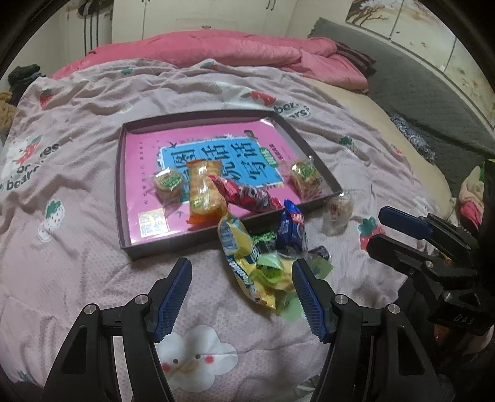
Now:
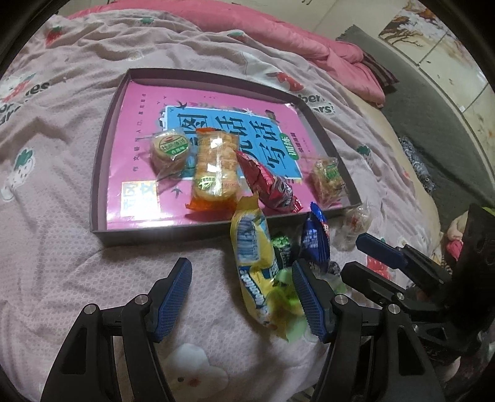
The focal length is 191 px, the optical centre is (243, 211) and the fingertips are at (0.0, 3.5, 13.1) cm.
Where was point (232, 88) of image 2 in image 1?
[211, 119]
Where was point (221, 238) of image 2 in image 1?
[217, 241]
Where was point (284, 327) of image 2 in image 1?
[274, 302]
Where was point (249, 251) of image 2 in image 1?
[229, 243]
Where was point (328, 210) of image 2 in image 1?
[307, 203]
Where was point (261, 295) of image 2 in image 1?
[247, 276]
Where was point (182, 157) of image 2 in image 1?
[178, 187]
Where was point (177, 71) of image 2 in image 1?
[162, 117]
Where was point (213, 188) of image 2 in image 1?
[203, 205]
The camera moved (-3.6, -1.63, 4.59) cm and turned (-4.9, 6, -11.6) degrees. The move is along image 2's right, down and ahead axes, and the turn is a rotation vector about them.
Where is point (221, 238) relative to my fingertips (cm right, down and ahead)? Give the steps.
Same point in image 1: (217, 241)
Lens distortion: small
Corrected for the turn = (217, 241) rotated by (4.9, -6, 11.6) degrees = (193, 217)
Shift in x = 193 - 221 = -28 px
Pixels from centre = 193 - 243 = -50 px
Depth = (focal length × move right - pixels from centre × move ahead) / shift = (191 × (-3.6) - (-50) × 4.59) / (-28) = (-687.6 - (-229.5)) / (-28) = -458.1 / (-28) = 16.4 cm
Right of the camera = (x - centre x) × depth / focal length = (221 - 243) × 16.4 / 191 = -1.9 cm
Down from the camera = (y - centre y) × depth / focal length = (238 - 211) × 16.4 / 191 = 2.3 cm
From the fingertips = (right, down, depth) - fingertips = (-1.9, 2.3, 16.4) - (0.0, 3.5, 13.1) = (-1.9, -1.2, 3.3) cm
Would the fingertips close on that exact spot? no
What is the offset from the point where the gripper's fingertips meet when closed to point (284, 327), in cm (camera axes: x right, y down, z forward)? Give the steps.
Same point in image 1: (274, 302)
Lens distortion: too large to triangulate
Estimated depth ≈ 12.5 cm
Right of the camera ≈ 3.2 cm
Down from the camera ≈ 8.9 cm
From the fingertips = (right, down, depth) - fingertips = (3.2, 8.9, 12.5) - (0.0, 3.5, 13.1) = (3.2, 5.4, -0.6) cm
Would the fingertips close on that exact spot? no
